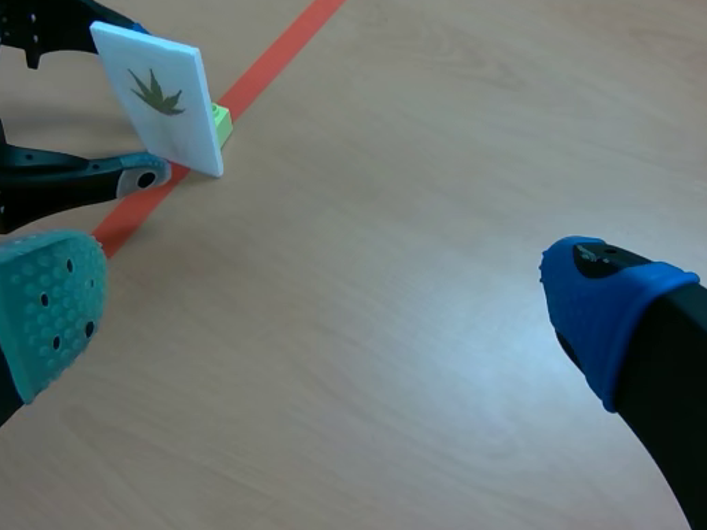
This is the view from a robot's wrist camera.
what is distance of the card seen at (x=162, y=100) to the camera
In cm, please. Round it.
Estimated at 28 cm.
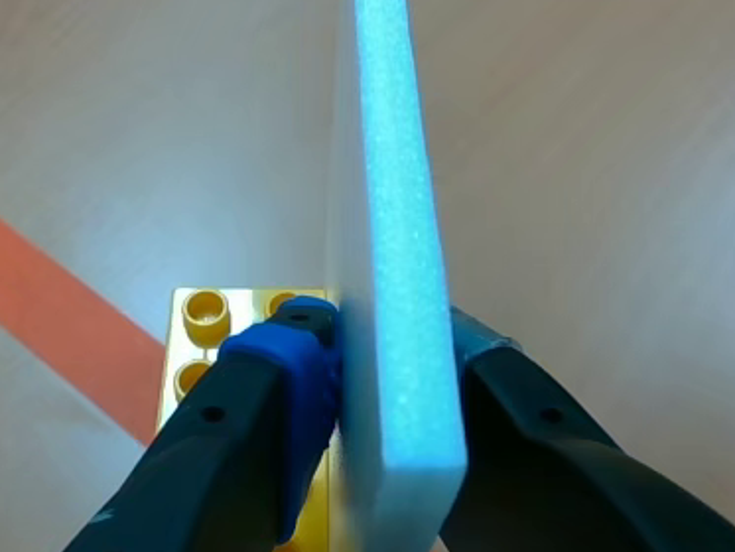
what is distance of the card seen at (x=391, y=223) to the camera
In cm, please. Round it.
Estimated at 8 cm.
